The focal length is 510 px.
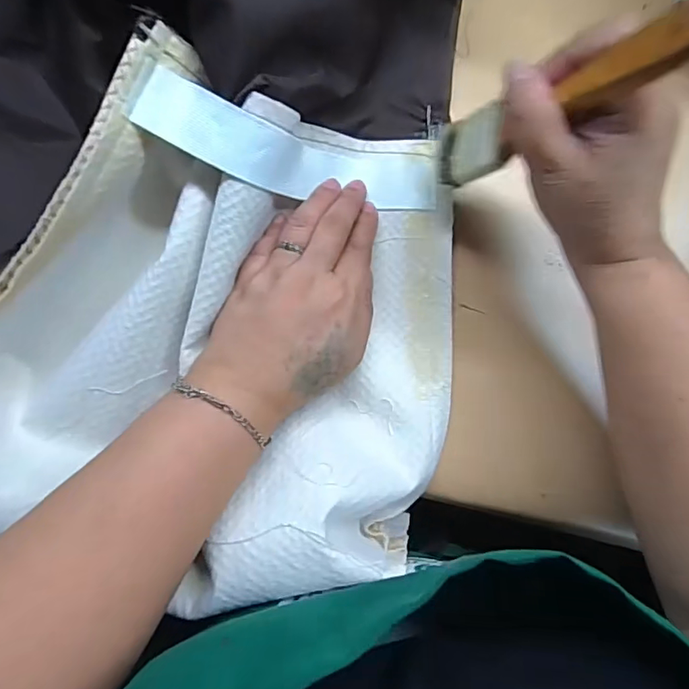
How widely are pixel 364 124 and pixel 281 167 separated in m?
0.07

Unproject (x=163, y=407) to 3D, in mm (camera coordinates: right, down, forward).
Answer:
(-88, 31, 256)

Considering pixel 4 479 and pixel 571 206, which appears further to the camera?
pixel 4 479

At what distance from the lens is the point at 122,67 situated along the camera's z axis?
245 millimetres

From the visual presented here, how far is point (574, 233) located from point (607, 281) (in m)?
0.03

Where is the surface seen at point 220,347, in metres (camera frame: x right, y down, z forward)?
(-0.065, 0.002, 0.272)

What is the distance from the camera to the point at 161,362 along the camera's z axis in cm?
29.6

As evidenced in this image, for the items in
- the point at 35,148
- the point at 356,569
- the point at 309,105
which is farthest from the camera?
the point at 35,148

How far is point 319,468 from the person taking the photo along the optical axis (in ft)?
0.88

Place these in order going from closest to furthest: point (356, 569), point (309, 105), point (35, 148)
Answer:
point (356, 569) → point (309, 105) → point (35, 148)

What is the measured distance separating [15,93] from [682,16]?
0.34 metres

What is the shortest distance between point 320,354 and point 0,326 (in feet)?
0.60

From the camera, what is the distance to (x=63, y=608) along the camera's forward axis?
20.3 cm

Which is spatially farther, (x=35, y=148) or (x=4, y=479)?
(x=35, y=148)

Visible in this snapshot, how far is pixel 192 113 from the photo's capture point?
24.9 centimetres

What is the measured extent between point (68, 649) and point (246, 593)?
0.07 meters

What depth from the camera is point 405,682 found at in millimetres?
179

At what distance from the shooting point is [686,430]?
215mm

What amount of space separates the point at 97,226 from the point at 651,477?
31.9 cm

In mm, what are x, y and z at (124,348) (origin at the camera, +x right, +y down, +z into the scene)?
(-117, 2, 281)

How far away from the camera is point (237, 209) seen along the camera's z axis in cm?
26.5

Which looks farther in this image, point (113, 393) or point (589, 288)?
point (113, 393)

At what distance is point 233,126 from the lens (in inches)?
9.83
